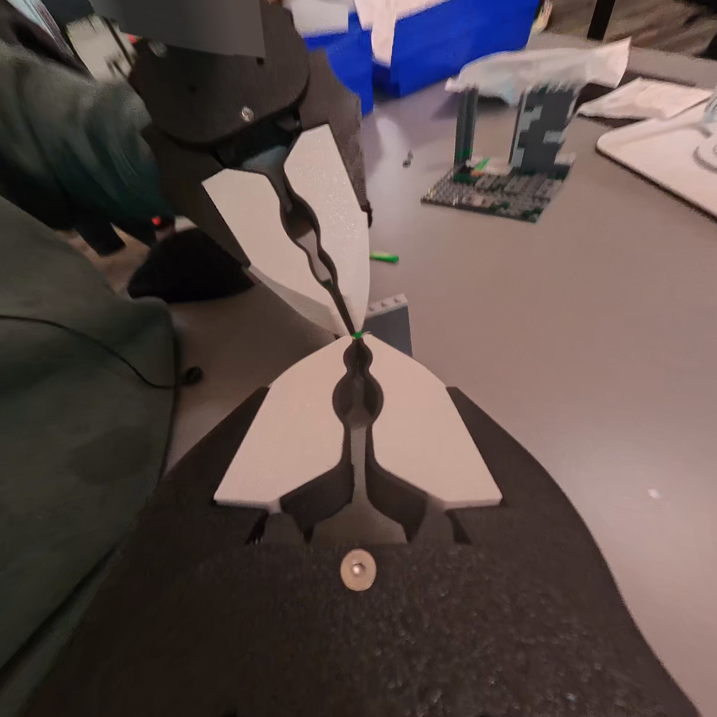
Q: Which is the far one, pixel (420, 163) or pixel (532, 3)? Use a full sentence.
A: Comparing pixel (420, 163) with pixel (532, 3), the object at greater depth is pixel (532, 3).
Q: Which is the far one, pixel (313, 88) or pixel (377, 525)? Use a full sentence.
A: Comparing pixel (313, 88) with pixel (377, 525), the object at greater depth is pixel (377, 525).
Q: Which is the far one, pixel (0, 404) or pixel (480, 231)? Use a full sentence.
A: Comparing pixel (0, 404) with pixel (480, 231), the object at greater depth is pixel (480, 231).
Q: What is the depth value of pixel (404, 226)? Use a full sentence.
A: The camera sees pixel (404, 226) at a depth of 33.4 cm.
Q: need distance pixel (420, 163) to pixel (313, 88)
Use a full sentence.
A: The direct distance between pixel (420, 163) and pixel (313, 88) works out to 32.6 cm.
